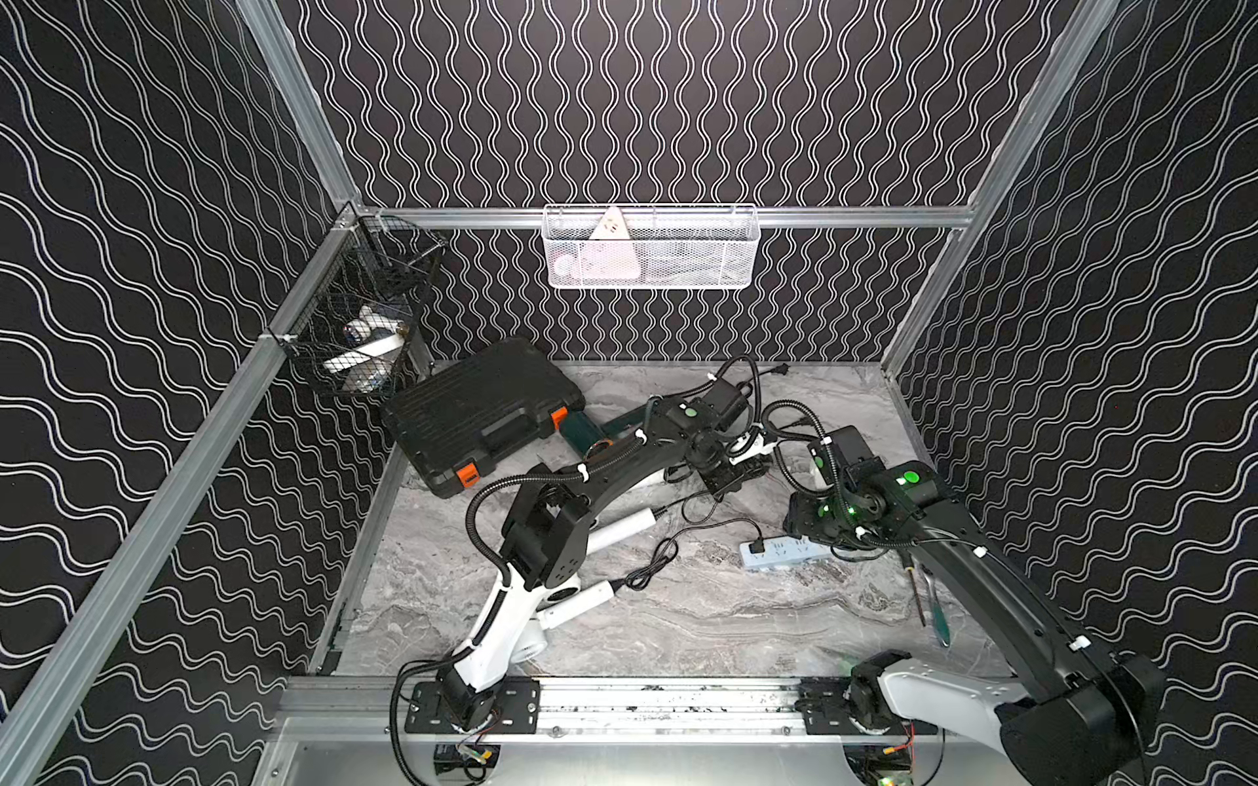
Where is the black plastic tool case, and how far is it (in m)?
(455, 422), 1.029 m
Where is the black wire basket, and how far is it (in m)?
(350, 332), 0.852 m
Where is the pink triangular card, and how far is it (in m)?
(610, 249), 0.933 m
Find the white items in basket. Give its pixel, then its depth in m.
(377, 340), 0.779 m
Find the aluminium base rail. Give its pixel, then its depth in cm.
(312, 708), 76.1 cm
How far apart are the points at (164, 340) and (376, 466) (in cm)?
52.0
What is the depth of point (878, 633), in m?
0.833
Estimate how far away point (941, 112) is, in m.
0.833
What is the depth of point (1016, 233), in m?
0.866
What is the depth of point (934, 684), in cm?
57.4
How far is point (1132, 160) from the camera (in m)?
0.653
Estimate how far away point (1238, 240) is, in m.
0.526
